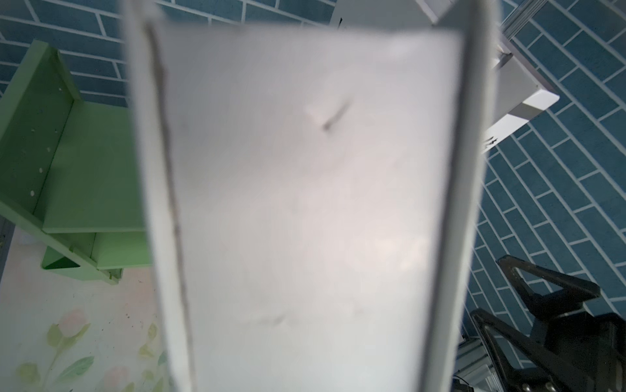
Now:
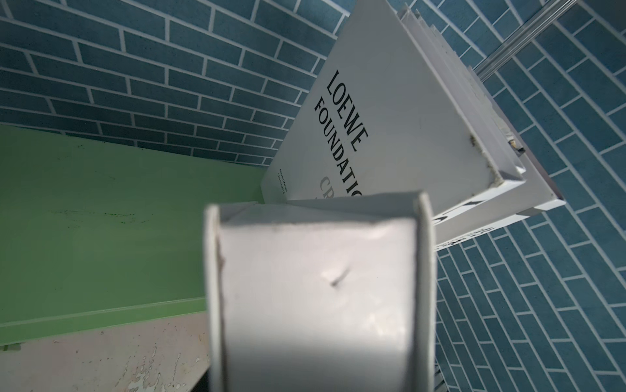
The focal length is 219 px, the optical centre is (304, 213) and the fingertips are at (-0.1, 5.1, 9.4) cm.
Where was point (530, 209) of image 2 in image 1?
[521, 105]
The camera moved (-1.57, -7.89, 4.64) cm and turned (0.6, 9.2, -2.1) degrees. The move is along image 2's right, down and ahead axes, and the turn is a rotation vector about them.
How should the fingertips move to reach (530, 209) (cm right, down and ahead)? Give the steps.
Match in image 1: (521, 105)
Lens distortion: small, but non-square pixels can throw off triangulation
Depth by eye ≈ 18.3 cm
Right of the camera = (x - centre x) · depth / focal length = (530 - 304) · 18.3 / 219 = 18.9 cm
Down from the camera = (y - centre y) · depth / focal length = (209 - 213) · 18.3 / 219 = -0.3 cm
From the fingertips = (right, down, depth) - fingertips = (18.9, -0.3, 18.3) - (-0.1, 5.1, 9.4) = (19.0, -5.4, 8.9) cm
Between the fingers? no
